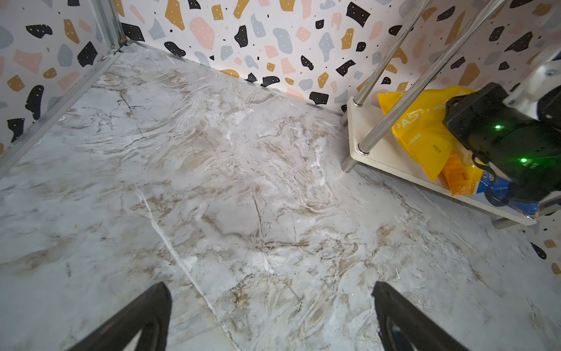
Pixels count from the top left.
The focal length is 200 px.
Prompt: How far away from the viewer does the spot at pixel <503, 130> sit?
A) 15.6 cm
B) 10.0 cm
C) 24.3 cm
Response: C

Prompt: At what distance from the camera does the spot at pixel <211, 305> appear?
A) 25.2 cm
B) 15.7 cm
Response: A

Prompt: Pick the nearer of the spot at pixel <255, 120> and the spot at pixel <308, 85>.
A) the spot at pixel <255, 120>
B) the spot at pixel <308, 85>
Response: A

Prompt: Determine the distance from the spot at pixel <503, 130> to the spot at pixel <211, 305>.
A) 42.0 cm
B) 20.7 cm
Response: A

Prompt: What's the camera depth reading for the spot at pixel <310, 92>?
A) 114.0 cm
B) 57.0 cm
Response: B

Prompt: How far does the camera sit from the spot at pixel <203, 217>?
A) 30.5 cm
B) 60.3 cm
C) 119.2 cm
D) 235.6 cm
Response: A

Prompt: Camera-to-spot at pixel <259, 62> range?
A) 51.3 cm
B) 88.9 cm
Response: A

